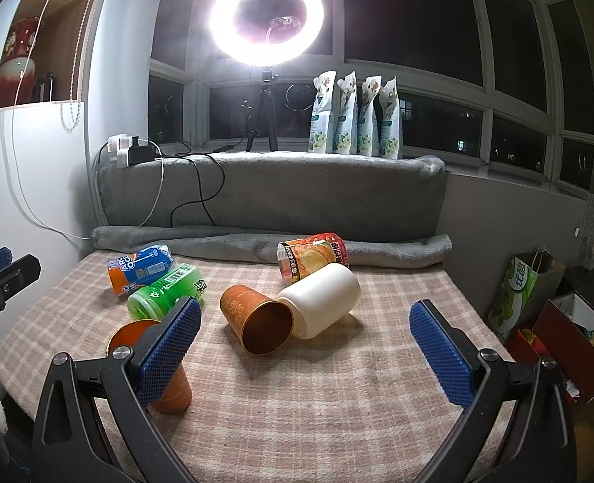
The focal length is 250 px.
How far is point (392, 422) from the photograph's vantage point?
0.189 meters

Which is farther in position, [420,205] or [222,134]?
[222,134]

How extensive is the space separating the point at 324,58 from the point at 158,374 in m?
1.302

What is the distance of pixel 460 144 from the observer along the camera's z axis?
44.23 inches

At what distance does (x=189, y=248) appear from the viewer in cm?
49.2

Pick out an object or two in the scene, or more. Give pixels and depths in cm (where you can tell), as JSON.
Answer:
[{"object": "checked tablecloth", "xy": [323, 399], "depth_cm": 22.5}, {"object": "ring light", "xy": [267, 13]}, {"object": "grey cushion", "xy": [270, 191], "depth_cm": 49.1}, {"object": "white cup", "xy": [323, 305], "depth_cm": 29.1}]

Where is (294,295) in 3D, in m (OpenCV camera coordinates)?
(-0.003, 0.063, 0.293)

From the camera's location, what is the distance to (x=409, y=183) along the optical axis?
1.514 ft

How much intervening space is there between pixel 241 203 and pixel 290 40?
402 millimetres

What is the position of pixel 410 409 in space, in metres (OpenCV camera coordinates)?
(0.116, 0.177, 0.200)

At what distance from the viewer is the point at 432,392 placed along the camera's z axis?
21.4 cm

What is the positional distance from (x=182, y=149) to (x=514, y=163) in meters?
1.922

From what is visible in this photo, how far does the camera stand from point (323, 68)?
99.7 cm

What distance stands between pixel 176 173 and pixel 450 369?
21.80 inches

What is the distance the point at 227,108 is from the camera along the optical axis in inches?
45.26

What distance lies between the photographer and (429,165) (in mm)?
455

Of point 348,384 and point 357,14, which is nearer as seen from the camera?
point 348,384

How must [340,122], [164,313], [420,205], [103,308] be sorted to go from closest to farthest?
[164,313]
[103,308]
[420,205]
[340,122]
